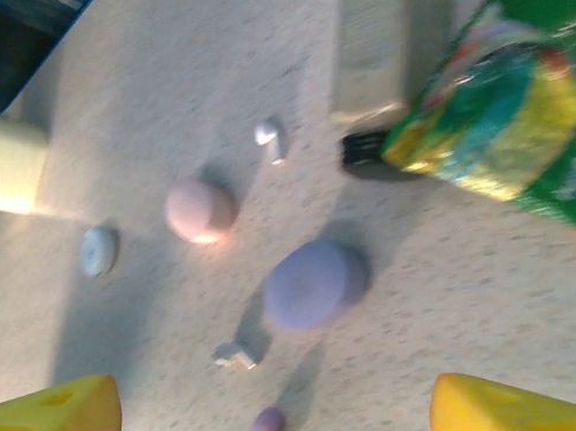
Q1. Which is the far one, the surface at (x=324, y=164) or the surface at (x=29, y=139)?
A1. the surface at (x=29, y=139)

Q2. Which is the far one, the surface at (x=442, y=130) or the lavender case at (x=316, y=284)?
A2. the lavender case at (x=316, y=284)

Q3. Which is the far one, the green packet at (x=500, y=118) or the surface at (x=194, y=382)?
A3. the surface at (x=194, y=382)

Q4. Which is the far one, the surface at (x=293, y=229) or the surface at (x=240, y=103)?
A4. the surface at (x=240, y=103)

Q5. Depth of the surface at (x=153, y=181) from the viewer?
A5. 41.2 centimetres

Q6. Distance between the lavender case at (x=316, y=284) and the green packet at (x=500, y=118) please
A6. 11.4 centimetres

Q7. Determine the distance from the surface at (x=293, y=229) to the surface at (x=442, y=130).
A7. 12.1 centimetres

